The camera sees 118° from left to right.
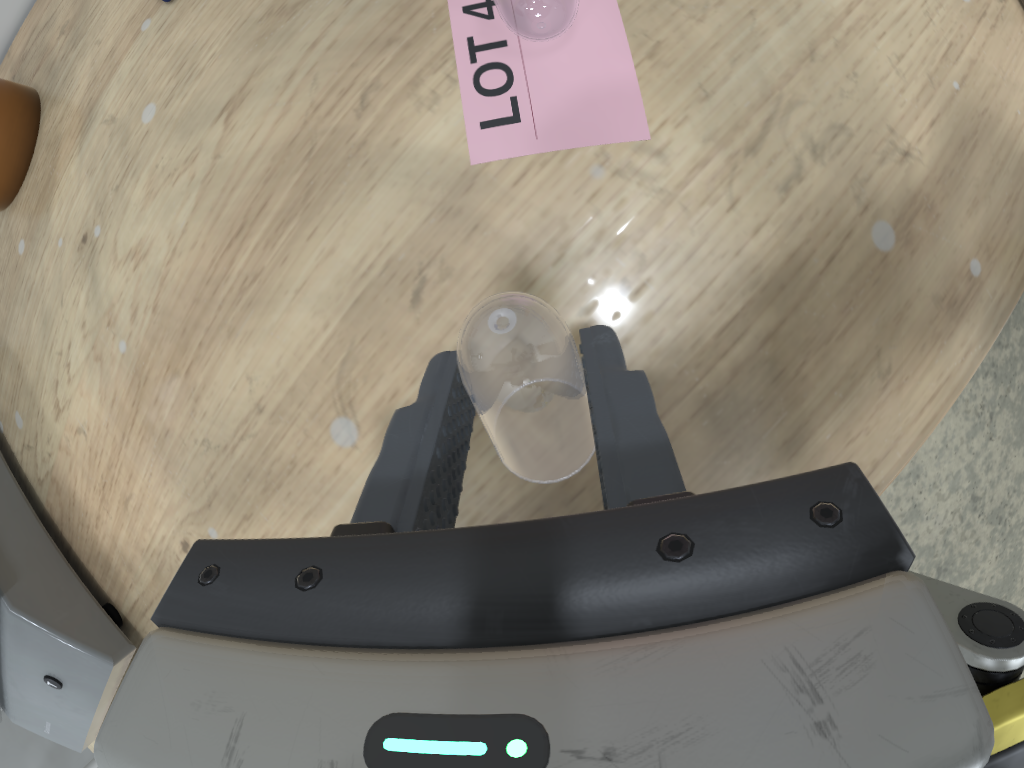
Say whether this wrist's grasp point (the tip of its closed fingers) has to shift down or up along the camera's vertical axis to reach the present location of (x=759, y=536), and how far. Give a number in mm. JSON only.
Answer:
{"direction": "down", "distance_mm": 24}

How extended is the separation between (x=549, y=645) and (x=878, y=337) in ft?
0.705

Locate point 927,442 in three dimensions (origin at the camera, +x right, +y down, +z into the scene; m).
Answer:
(1.097, 0.154, 0.988)

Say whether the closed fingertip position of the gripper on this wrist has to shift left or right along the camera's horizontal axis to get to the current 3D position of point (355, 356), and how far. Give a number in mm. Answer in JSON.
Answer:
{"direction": "left", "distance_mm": 74}

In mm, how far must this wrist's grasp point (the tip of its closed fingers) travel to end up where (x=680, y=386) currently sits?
80

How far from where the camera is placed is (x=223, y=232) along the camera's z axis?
21.3cm

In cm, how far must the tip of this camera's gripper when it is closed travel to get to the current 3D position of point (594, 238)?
7.3

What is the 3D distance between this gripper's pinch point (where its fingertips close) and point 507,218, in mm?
76

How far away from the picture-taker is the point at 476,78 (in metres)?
0.188

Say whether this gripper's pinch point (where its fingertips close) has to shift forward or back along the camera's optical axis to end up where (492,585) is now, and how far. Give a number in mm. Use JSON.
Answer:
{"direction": "back", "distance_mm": 95}

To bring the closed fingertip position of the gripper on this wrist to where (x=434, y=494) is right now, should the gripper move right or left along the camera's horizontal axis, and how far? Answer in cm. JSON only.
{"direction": "left", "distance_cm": 2.0}

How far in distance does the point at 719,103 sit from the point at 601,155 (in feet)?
0.194

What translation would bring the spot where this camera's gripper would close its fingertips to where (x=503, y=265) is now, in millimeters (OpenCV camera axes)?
(-8, -43, 47)

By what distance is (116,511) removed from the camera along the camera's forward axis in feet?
0.831

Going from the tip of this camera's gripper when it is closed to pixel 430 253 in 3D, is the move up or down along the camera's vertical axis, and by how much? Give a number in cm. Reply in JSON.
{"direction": "up", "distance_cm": 4.9}

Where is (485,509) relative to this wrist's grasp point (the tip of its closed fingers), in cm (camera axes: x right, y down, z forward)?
(-1.6, 6.1, 6.4)

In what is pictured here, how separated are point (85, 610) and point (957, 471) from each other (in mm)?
1726

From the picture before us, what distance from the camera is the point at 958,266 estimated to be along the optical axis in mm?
170

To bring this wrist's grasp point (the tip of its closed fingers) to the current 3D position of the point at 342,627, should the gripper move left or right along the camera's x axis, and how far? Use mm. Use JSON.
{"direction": "left", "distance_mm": 26}

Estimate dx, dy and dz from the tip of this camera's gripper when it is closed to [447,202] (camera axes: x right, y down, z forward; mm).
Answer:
(-31, -71, 46)
